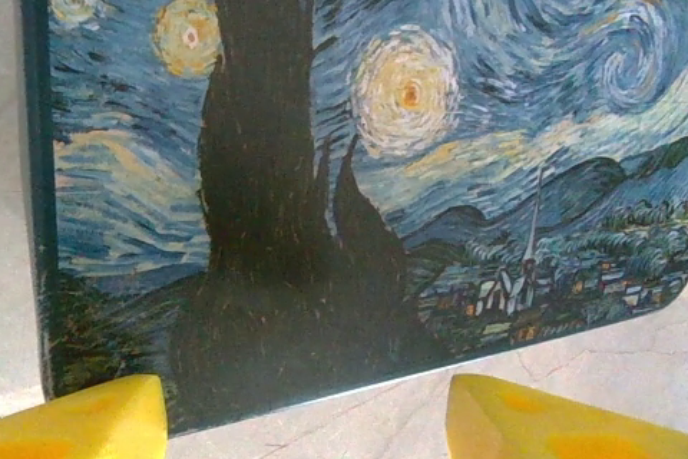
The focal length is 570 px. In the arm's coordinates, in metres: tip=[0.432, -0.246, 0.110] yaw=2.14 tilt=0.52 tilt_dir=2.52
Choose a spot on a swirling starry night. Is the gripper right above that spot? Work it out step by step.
Swirling starry night: pixel (536, 10)
Spot straight below the gripper: (274, 368)
Offset right in the picture ≈ 0.056 m
Offset up in the picture ≈ 0.064 m
Picture right, in the arm's axes = (cos(yaw), sin(yaw)) = (cos(2.14), sin(2.14)) = (-0.539, 0.842)
Picture up, in the arm's axes = (-sin(yaw), cos(yaw)) = (-0.842, -0.539)
Move = offset right · picture right + offset up · picture up = 0.056 · (-0.539, 0.842) + 0.064 · (-0.842, -0.539) = (-0.084, 0.013) m
Goal = tip + move = (0.432, -0.246) + (-0.084, 0.013) = (0.348, -0.233) m
Length of the move = √((-0.084)² + 0.013²) = 0.085 m
Lined up (within 0.02 m)? 0.085 ≥ 0.02, so no
